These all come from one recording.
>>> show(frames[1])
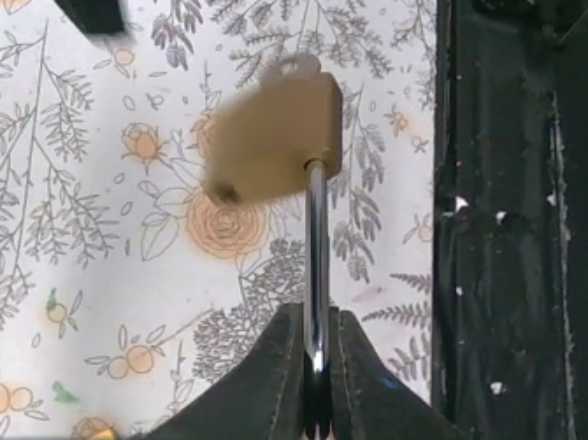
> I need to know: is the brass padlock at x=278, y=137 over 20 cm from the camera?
no
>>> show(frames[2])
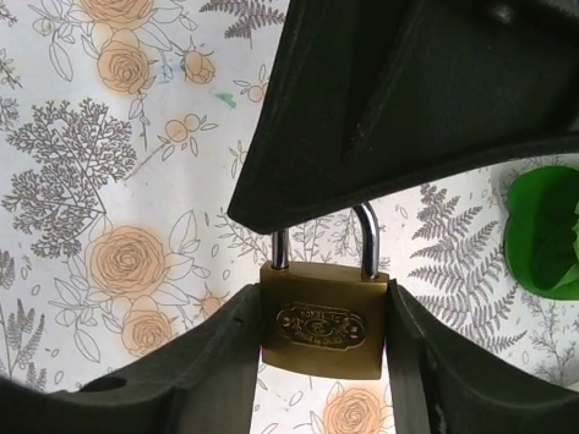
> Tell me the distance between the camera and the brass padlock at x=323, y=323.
approximately 13.3 cm
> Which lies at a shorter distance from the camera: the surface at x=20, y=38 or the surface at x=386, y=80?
the surface at x=386, y=80
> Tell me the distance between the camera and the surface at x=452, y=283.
approximately 32.9 cm
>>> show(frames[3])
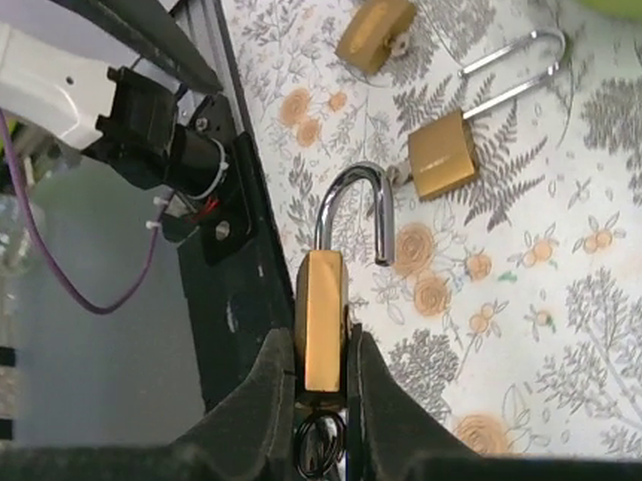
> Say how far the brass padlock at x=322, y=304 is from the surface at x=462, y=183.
approximately 30.6 cm
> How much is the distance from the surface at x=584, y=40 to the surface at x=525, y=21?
approximately 5.2 cm
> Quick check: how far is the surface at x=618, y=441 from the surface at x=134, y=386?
approximately 47.6 cm
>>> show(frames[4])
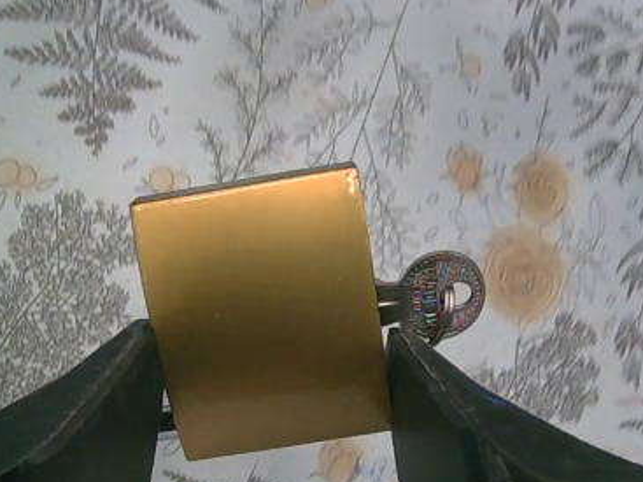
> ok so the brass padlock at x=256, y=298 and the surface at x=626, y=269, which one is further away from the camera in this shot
the surface at x=626, y=269
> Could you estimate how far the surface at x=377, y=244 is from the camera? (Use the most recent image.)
approximately 29.7 cm
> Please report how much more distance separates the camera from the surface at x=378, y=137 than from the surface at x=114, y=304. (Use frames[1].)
approximately 5.4 cm
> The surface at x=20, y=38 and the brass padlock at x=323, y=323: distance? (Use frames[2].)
approximately 22.6 cm
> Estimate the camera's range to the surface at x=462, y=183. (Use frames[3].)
approximately 40.9 cm
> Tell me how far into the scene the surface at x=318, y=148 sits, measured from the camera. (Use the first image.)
approximately 14.0 cm
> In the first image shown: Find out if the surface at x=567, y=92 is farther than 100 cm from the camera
no
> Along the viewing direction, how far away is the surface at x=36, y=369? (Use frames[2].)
approximately 25.6 cm
